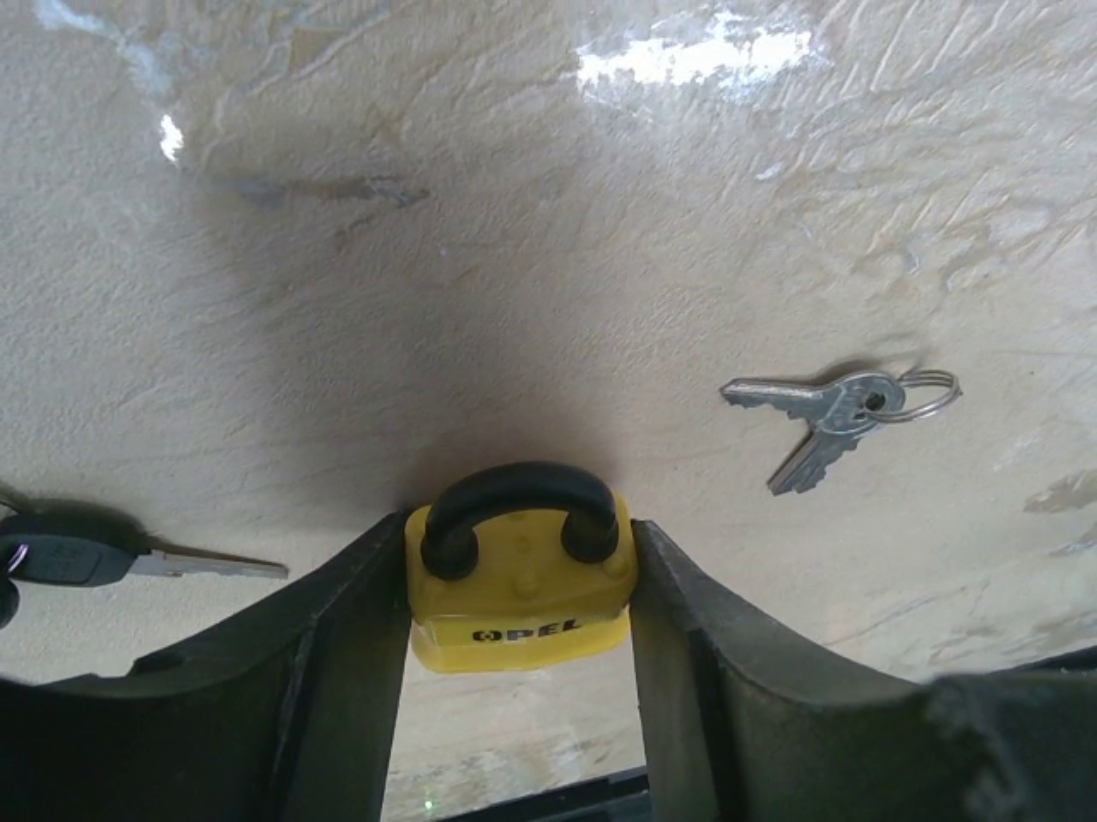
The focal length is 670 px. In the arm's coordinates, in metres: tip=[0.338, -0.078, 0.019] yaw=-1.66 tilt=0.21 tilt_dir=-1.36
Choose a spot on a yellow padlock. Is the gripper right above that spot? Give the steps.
Yellow padlock: pixel (523, 552)
Where the gripper would land: (522, 526)
Offset right in the image: about -0.001 m
Offset up in the image: about 0.013 m (measured in the arm's xy plane; from this camera angle, the point appears below the landing spot)
Image right, in the arm's axes = (cos(yaw), sin(yaw)) = (cos(-1.66), sin(-1.66)) = (-0.089, -0.996)
Image up, in the arm's axes = (-sin(yaw), cos(yaw)) = (0.996, -0.089)
Move = offset right * image right + offset up * image up = -0.001 * (-0.089, -0.996) + 0.013 * (0.996, -0.089) = (0.013, 0.000) m
Goal = tip + move = (0.338, -0.078) + (0.013, 0.000) = (0.351, -0.078) m
Distance to move = sqrt(0.013^2 + 0.000^2) = 0.013 m
Lined up (within 0.02 m)? 0.013 < 0.02, so yes
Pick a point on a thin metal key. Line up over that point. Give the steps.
Thin metal key: pixel (835, 410)
Where the gripper would land: (522, 526)
Offset right in the image: about 0.073 m
Offset up in the image: about 0.018 m
Image right, in the arm's axes = (cos(yaw), sin(yaw)) = (cos(-1.66), sin(-1.66)) = (-0.089, -0.996)
Image up, in the arm's axes = (-sin(yaw), cos(yaw)) = (0.996, -0.089)
Move = offset right * image right + offset up * image up = 0.073 * (-0.089, -0.996) + 0.018 * (0.996, -0.089) = (0.011, -0.074) m
Goal = tip + move = (0.338, -0.078) + (0.011, -0.074) = (0.349, -0.152) m
Distance to move = sqrt(0.011^2 + (-0.074)^2) = 0.075 m
Already lined up (within 0.02 m)? 0.075 >= 0.02, so no
